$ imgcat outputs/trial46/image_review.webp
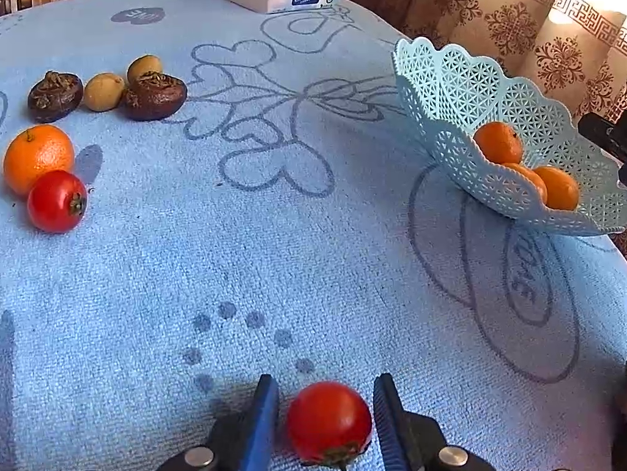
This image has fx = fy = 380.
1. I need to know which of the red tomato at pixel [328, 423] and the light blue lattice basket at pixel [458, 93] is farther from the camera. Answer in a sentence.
Comparing how far the red tomato at pixel [328, 423] and the light blue lattice basket at pixel [458, 93] are from the camera, the farther is the light blue lattice basket.
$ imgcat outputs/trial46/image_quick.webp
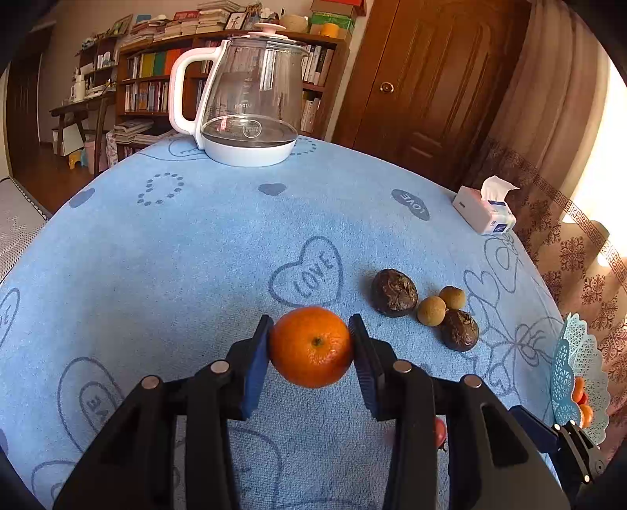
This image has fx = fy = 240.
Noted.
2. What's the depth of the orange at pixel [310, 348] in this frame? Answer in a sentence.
From the lens, the orange at pixel [310, 348] is about 0.094 m away.
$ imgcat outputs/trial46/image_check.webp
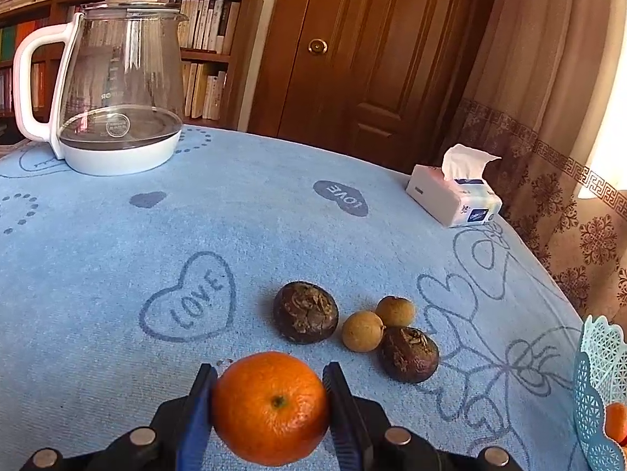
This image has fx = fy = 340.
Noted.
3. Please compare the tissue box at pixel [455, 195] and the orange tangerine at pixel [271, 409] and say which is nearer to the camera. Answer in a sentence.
Of the tissue box at pixel [455, 195] and the orange tangerine at pixel [271, 409], the camera is closer to the orange tangerine.
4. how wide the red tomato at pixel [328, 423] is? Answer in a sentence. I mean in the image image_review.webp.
The red tomato at pixel [328, 423] has a width of 0.026 m.
